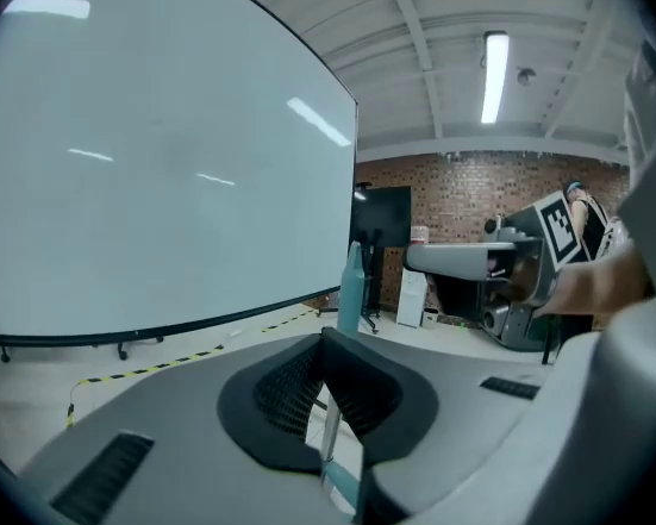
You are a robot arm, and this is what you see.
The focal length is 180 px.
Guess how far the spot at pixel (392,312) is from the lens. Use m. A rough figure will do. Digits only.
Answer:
2.7
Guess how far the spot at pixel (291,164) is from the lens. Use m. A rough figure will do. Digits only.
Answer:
0.4
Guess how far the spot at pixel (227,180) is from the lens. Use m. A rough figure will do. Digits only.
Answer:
0.3
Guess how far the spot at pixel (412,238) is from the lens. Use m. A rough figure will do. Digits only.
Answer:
2.2
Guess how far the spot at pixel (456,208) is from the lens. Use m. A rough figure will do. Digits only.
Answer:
2.1
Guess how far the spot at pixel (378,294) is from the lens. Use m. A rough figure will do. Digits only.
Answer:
2.8
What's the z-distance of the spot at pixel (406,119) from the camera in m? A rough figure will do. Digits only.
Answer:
2.0
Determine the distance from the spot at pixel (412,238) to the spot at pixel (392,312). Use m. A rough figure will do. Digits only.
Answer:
1.2
